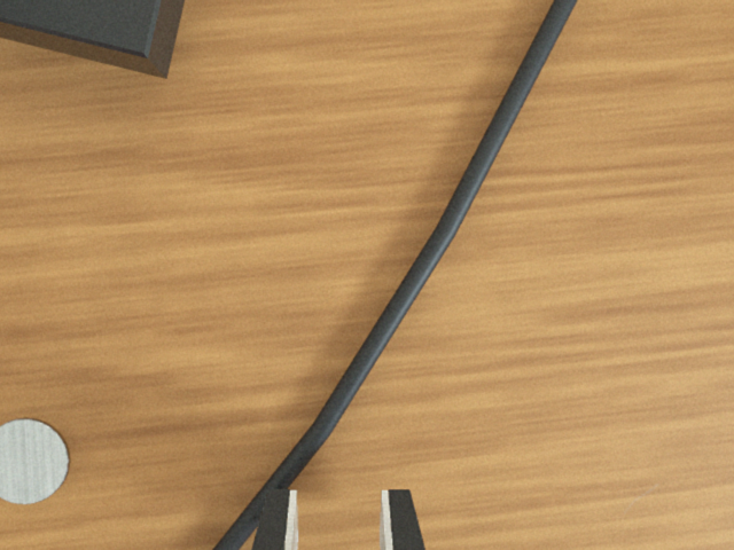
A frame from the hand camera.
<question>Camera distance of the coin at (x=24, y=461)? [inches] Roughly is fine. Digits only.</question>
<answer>7</answer>
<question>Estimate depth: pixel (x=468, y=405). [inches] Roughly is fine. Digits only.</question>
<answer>7</answer>
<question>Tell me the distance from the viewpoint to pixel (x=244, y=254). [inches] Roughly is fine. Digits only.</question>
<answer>7</answer>
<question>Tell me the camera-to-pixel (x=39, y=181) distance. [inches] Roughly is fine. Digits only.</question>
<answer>7</answer>
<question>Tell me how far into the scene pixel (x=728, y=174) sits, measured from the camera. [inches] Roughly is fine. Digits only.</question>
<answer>7</answer>
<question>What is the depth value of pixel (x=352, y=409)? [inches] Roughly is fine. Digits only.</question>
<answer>7</answer>
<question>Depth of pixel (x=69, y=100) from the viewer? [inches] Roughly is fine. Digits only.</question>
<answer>7</answer>
